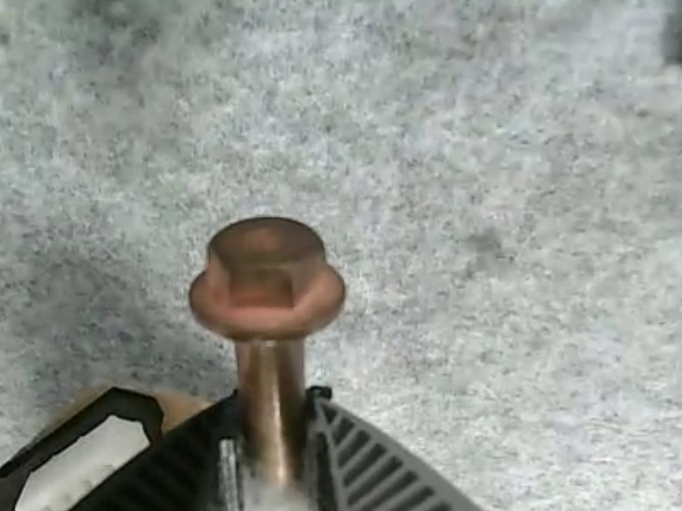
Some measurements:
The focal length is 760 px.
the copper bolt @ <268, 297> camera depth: 0.105 m
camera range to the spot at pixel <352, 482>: 0.105 m
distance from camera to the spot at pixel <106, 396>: 0.209 m
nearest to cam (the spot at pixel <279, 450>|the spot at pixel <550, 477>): The spot at pixel <279, 450>
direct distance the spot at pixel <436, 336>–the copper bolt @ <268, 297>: 0.093 m
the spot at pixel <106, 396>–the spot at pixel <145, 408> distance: 0.012 m
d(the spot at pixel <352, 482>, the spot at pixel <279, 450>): 0.019 m
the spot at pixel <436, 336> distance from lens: 0.190 m
